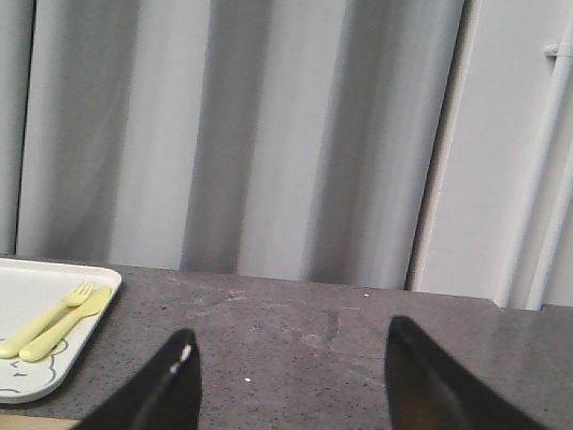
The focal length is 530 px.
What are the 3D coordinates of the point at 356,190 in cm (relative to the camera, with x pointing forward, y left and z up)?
(75.3, -10.0, 3.4)

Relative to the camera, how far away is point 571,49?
0.661 meters

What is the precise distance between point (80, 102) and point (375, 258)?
1.503 ft

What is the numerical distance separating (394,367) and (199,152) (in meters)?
0.635

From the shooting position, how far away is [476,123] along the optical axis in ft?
2.299

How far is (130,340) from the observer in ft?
1.805

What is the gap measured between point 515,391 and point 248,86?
48.1cm

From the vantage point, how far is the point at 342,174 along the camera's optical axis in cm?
74.2

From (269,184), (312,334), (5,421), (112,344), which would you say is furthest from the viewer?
(269,184)

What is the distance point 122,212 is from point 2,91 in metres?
0.215

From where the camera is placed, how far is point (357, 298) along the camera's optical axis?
0.721 m

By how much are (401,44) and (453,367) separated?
672mm

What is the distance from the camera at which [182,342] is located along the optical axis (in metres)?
0.104

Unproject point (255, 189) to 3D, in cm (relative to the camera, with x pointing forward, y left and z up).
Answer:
(74.5, 4.4, 3.6)

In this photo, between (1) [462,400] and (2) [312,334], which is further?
(2) [312,334]

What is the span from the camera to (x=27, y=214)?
2.349 feet

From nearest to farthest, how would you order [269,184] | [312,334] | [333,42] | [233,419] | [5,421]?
[5,421] < [233,419] < [312,334] < [333,42] < [269,184]

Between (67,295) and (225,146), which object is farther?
(225,146)

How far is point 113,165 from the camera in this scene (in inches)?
29.60

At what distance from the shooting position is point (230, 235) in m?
0.764

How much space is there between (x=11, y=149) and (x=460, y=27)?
23.57 inches

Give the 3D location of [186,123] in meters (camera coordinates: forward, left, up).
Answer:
(0.703, 0.133, 0.122)

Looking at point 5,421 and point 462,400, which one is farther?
point 5,421
